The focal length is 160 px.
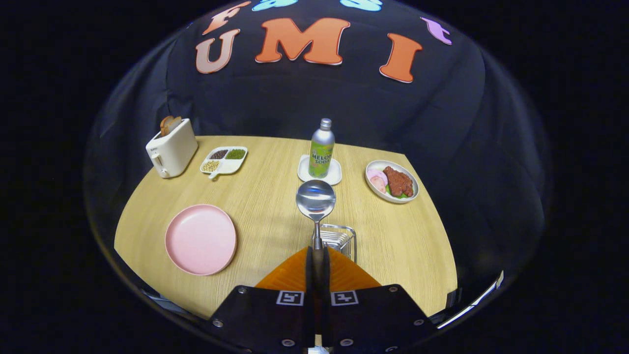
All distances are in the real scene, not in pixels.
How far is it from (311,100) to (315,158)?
362 millimetres

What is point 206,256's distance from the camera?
10.19 inches

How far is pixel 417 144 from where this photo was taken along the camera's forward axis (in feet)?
2.25

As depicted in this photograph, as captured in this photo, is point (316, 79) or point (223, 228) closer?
point (223, 228)

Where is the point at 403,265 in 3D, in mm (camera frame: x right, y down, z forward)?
(201, 222, 296)

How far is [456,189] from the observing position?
63.1cm

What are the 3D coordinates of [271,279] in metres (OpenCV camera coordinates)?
(-0.030, 0.072, 0.085)

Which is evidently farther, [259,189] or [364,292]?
[259,189]

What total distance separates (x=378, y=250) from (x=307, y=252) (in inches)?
10.71

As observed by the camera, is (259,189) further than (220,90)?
No

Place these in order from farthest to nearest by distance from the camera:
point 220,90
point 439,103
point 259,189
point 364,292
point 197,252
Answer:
point 220,90
point 439,103
point 259,189
point 197,252
point 364,292

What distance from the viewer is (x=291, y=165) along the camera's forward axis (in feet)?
1.76

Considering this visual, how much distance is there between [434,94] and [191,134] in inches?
42.26

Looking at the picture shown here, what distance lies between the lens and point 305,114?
65.7cm

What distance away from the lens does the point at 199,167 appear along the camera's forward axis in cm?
47.7

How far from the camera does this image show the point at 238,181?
0.46 metres

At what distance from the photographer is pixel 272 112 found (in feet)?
2.16

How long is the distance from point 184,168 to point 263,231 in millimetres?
426

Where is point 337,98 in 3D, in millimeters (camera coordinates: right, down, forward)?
(79, -403, 578)

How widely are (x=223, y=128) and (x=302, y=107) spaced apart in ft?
1.59

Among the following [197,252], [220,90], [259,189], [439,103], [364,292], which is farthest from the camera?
[220,90]

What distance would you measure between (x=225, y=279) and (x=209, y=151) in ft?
1.86

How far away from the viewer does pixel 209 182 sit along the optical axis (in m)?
0.43
